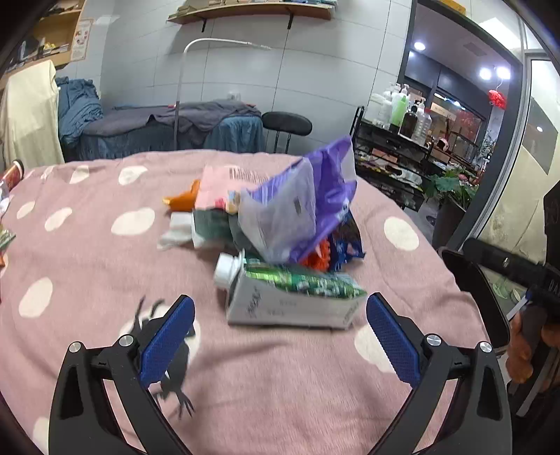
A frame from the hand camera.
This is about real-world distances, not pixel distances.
Give me the direct distance from the point at <355, 98> to the point at <212, 293>.
136.4 cm

What's the camera's distance to the point at <284, 302>?
15.4 cm

For the log: distance between the point at <197, 134> and the point at <165, 257>?
76.6 cm

What distance is there between the point at <183, 268> and the point at <408, 295>?
24.6 cm

Of the point at <183, 268> and the point at <197, 134>, which has the smaller depth?
the point at <183, 268>

Which one is less deep in the scene, the point at <355, 98> or the point at <408, 295>?
the point at <408, 295>

What's the distance from my viewpoint to the point at <165, 257>?
20.2 cm

What depth does the camera see the point at <212, 293> at?
18.1 cm

